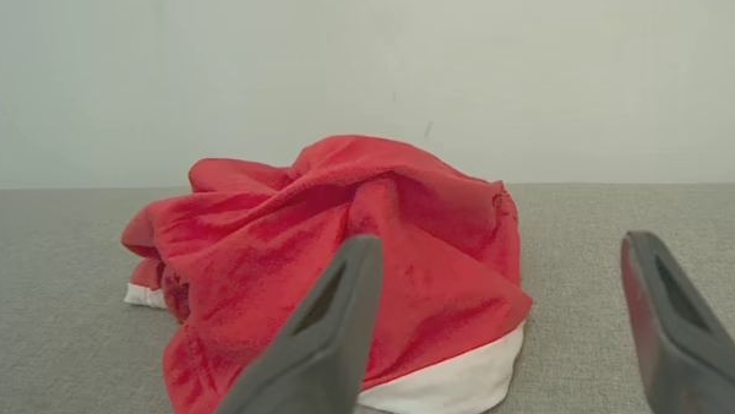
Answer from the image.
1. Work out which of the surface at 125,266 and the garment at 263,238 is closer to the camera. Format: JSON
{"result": "garment at 263,238"}
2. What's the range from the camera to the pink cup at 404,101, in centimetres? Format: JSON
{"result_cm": null}
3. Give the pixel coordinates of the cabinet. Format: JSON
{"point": null}
